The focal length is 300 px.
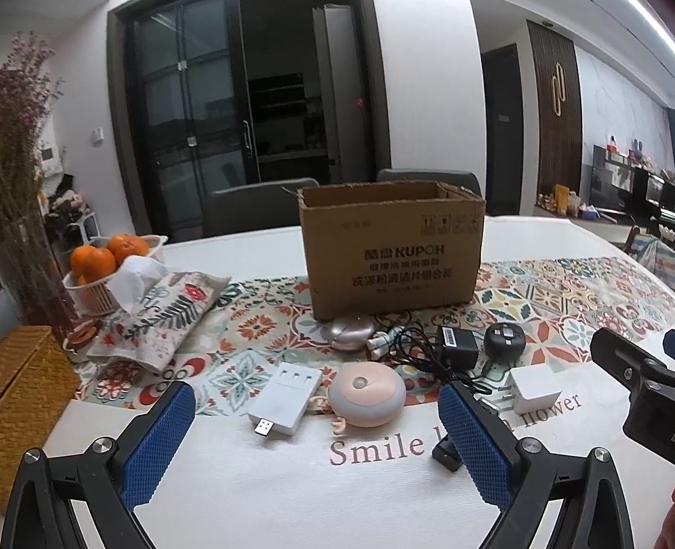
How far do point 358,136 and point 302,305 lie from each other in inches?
58.62

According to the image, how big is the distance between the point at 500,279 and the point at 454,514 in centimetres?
40.1

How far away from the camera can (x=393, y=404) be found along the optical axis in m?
0.233

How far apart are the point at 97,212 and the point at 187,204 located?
0.666 meters

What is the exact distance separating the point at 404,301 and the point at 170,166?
170.9 cm

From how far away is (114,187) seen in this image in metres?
1.389

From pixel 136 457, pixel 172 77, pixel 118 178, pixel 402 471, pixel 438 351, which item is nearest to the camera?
pixel 136 457

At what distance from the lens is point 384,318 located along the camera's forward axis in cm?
38.5

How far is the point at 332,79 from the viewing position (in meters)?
1.467

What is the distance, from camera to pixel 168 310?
33.8 centimetres

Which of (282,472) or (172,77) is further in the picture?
(172,77)

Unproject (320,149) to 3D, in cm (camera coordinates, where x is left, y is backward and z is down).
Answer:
(9.2, -171.1, -77.5)

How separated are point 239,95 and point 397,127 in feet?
2.850

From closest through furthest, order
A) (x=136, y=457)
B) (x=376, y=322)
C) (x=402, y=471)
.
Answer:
1. (x=136, y=457)
2. (x=402, y=471)
3. (x=376, y=322)

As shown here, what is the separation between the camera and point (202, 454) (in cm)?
21.1

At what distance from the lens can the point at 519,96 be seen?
2225 mm

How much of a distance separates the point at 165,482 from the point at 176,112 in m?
1.816

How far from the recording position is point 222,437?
0.229 metres

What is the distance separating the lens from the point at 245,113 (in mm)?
1403

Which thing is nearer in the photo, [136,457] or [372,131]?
[136,457]

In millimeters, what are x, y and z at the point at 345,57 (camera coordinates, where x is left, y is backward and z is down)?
(-74, -1386, -1267)

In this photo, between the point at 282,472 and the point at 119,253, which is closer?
the point at 282,472

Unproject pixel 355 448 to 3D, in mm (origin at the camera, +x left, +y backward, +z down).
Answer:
(-18, -220, 146)
